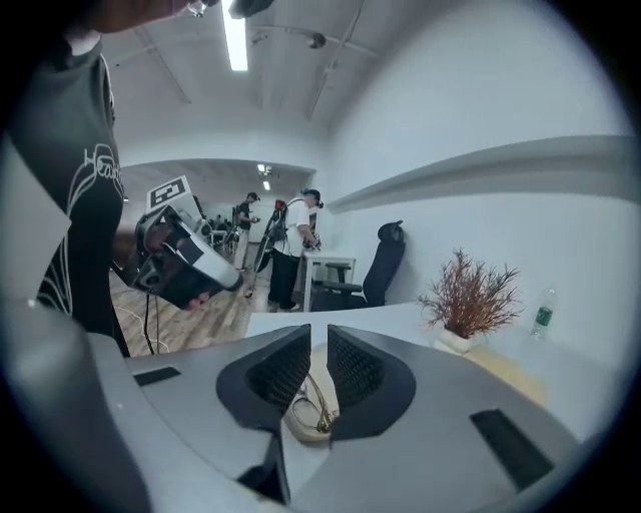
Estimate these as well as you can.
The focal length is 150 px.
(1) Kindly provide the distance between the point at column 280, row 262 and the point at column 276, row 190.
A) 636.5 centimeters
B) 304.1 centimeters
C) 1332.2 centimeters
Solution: B) 304.1 centimeters
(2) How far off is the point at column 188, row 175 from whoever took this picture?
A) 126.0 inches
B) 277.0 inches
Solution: A) 126.0 inches
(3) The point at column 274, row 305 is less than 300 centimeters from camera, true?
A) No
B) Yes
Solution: B) Yes
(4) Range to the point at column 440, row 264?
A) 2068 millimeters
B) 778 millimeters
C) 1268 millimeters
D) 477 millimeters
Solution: B) 778 millimeters
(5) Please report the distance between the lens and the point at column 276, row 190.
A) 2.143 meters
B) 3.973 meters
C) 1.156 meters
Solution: B) 3.973 meters
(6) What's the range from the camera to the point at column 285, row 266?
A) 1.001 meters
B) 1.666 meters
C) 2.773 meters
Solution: B) 1.666 meters
